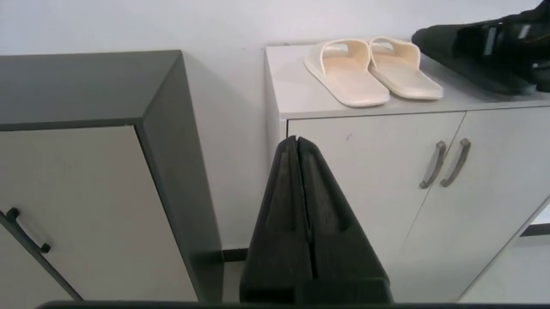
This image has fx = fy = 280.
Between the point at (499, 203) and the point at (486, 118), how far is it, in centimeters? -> Around 18.2cm, point to point.
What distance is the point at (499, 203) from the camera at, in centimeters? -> Close to 42.8cm.
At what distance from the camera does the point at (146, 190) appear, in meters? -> The depth is 0.350m.
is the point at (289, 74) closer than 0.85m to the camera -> yep
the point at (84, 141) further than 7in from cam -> yep
